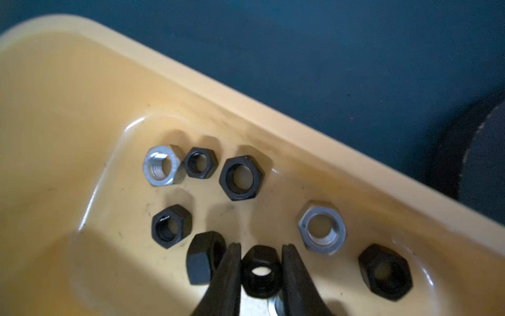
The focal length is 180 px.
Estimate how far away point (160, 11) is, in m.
0.141
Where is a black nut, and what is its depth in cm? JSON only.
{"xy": [386, 275], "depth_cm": 9.5}
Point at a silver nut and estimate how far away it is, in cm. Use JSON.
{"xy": [325, 245], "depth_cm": 9.6}
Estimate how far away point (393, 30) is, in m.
0.113
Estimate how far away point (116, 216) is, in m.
0.124
